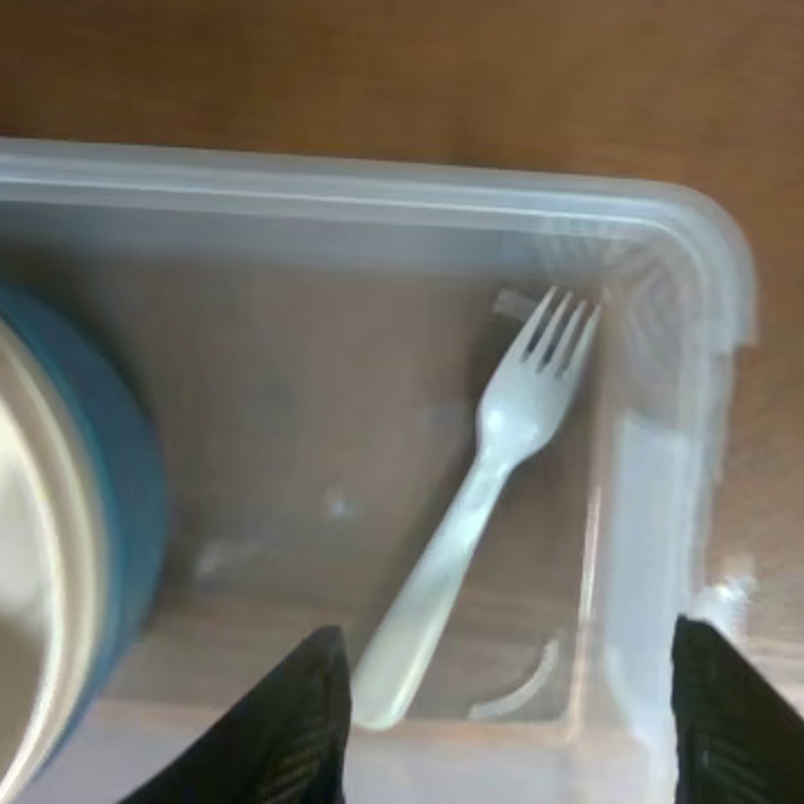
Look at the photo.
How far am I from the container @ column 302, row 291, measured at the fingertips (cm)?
17.0 centimetres.
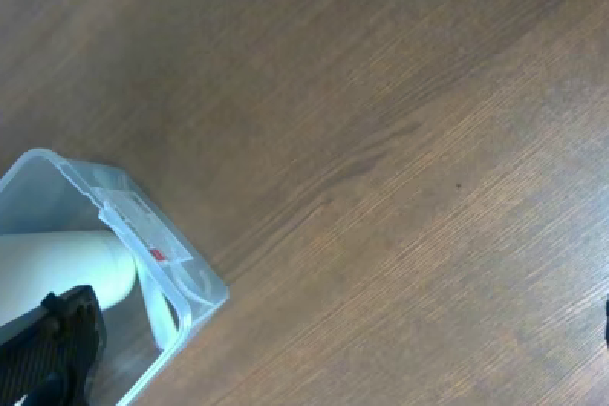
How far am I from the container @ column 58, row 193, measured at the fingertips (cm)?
41.0 centimetres.
